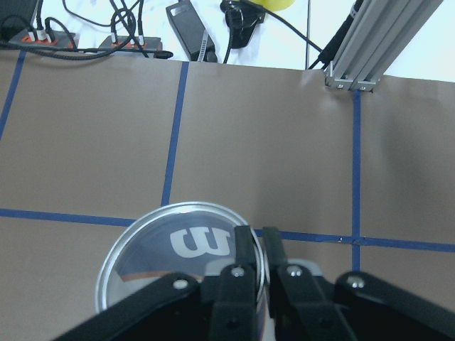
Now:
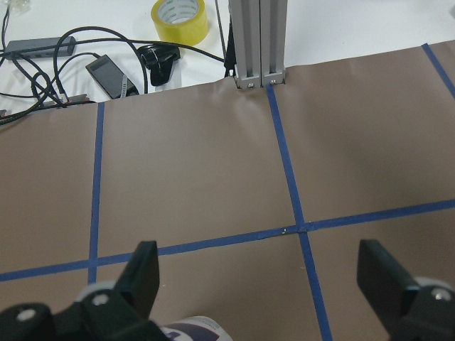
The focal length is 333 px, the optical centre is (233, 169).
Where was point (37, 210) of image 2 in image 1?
[113, 160]
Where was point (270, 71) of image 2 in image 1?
[365, 79]
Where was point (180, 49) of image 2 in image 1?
[266, 14]
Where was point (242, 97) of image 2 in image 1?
[327, 95]
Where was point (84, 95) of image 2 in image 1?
[159, 39]
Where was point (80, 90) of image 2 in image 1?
[154, 31]
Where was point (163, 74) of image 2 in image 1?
[243, 37]
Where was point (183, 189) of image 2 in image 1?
[254, 175]
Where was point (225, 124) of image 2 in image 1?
[305, 119]
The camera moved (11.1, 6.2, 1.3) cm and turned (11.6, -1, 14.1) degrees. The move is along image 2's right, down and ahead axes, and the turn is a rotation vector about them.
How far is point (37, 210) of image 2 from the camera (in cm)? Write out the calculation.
In image 1: (113, 160)
Lens distortion: small
Without the rotation = (113, 160) rotated by (-11.6, 1, -14.1) degrees = (127, 257)
Shift in x = 127 - 37 = 90 px
Pixels from centre = 127 - 233 = -106 px
Depth = (focal length · move right - pixels from centre · move ahead) / shift = (333 · 11.1 - (-106) · 1.3) / 90 = (3696.3 - (-137.8)) / 90 = 3834.1 / 90 = 42.6 cm
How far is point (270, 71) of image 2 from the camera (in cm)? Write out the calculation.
In image 1: (365, 79)
Lens distortion: small
Without the rotation = (365, 79) rotated by (-11.6, 1, -14.1) degrees = (349, 119)
Shift in x = 349 - 270 = 79 px
Pixels from centre = 349 - 233 = 116 px
Depth = (focal length · move right - pixels from centre · move ahead) / shift = (333 · 11.1 - 116 · 1.3) / 79 = (3696.3 - 150.8) / 79 = 3545.5 / 79 = 44.9 cm
